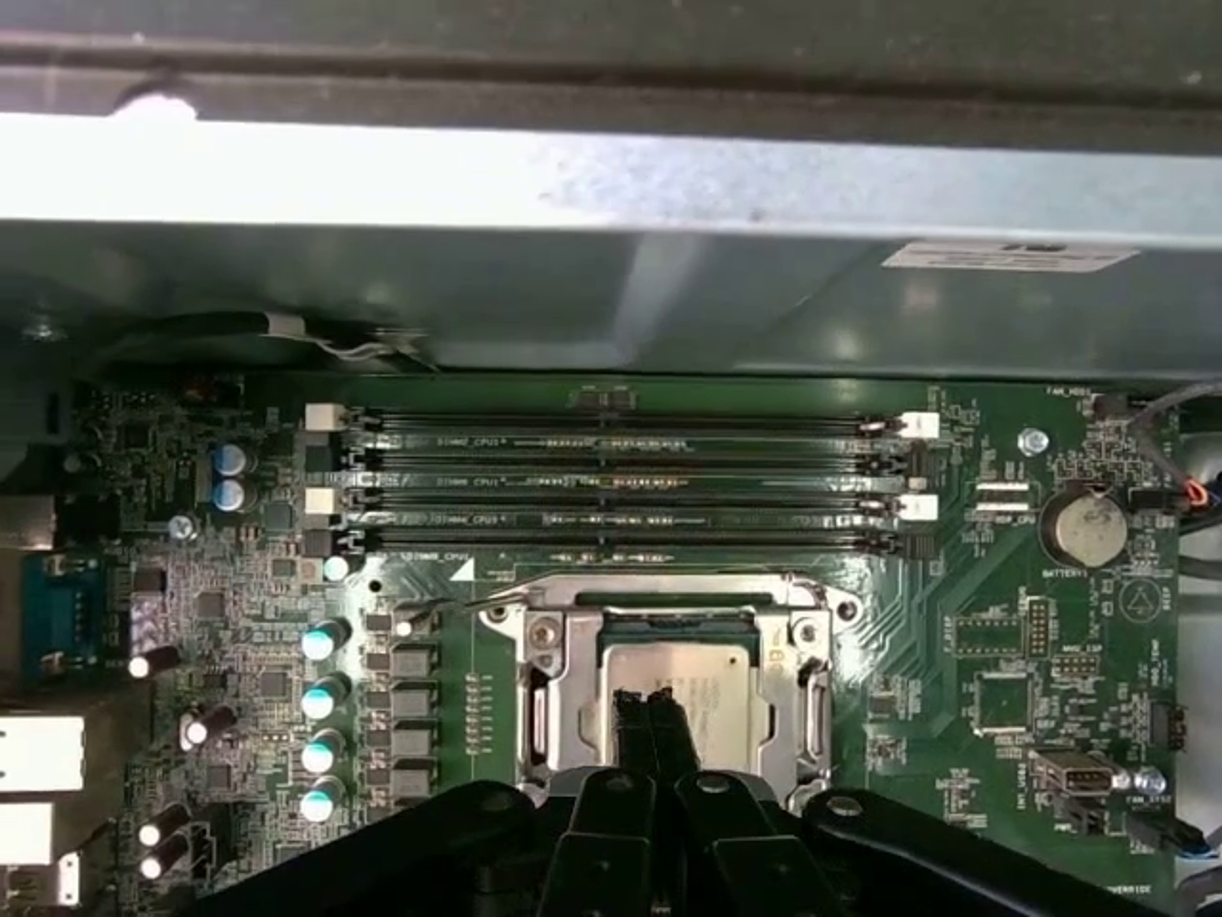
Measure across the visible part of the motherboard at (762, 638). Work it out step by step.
Physical size ≈ 30.5 cm
Edges: (46, 645), (1174, 634)
Apparent size = √((1174 − 46)² + (645 − 634)²) = 1128 px
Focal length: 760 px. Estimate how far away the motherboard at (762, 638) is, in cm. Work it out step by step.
Distance = focal length × physical size / apparent size = 760 × 30.5 / 1128 = 20.5 cm
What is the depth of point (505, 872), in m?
0.102
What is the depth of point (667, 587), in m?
0.204
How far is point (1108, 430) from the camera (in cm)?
21.3
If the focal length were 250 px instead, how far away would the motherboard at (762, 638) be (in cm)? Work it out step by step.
Distance = focal length × physical size / apparent size = 250 × 30.5 / 1128 = 6.8 cm
